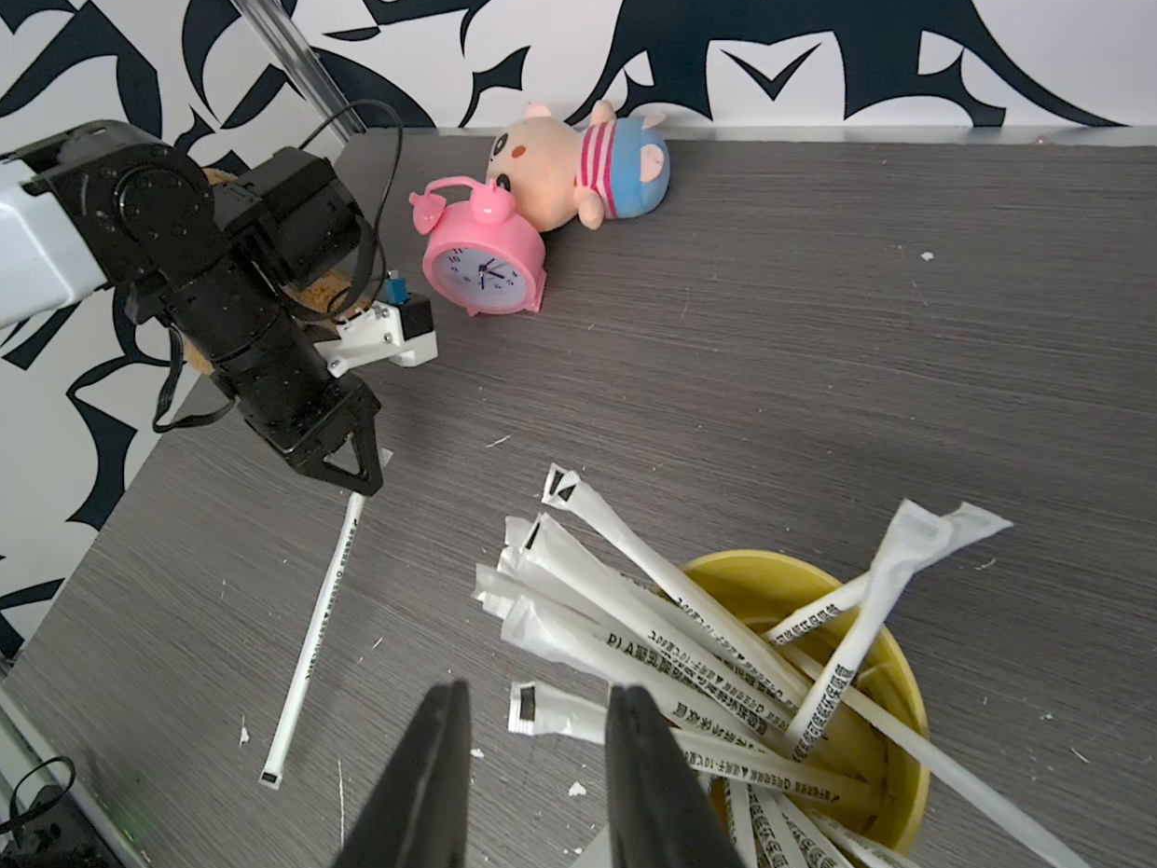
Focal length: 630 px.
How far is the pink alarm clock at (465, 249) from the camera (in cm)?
53.3
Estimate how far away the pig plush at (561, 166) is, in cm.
55.1
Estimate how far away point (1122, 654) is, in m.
0.317
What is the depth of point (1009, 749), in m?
0.318
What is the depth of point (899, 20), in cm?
46.9
